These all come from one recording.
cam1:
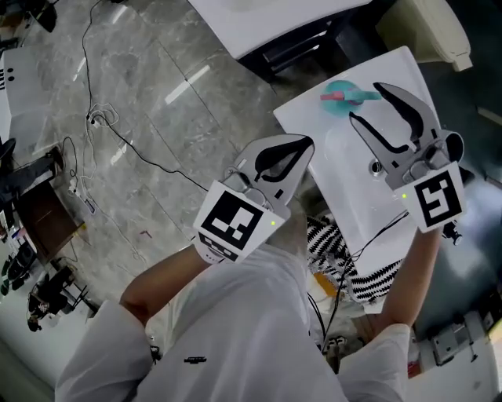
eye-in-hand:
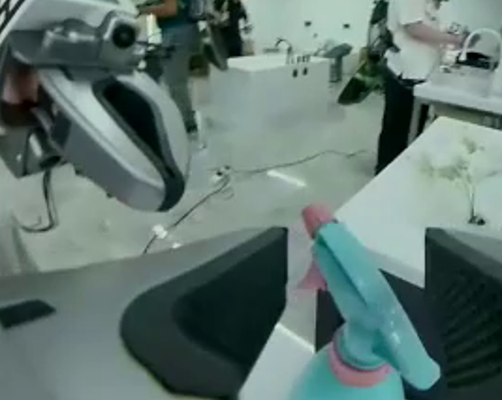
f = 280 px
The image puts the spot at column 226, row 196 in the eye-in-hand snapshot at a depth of 6.3 feet.
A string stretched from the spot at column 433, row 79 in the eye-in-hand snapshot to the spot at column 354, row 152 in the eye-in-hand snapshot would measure 3.6 feet.
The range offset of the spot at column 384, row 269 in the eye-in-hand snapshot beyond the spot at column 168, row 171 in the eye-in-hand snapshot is 0.6 feet.
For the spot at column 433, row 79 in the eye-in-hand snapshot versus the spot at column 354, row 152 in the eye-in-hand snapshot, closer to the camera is the spot at column 433, row 79 in the eye-in-hand snapshot.
